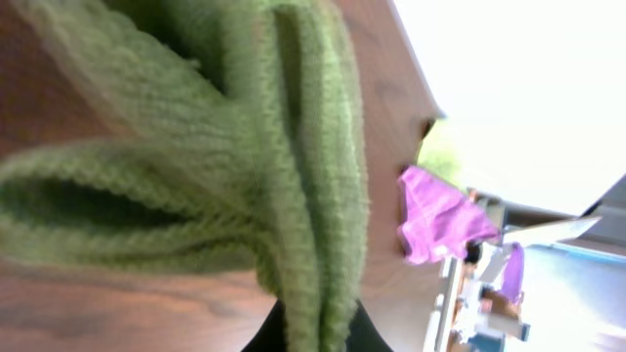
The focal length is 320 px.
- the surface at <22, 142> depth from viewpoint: 0.115m
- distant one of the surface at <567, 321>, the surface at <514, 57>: The surface at <567, 321>
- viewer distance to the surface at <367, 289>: 0.426m
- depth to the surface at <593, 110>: 0.543m
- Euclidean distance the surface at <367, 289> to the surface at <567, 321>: 2.797m
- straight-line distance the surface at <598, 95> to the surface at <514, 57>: 0.170m
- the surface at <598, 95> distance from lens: 0.500m
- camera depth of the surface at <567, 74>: 0.470m
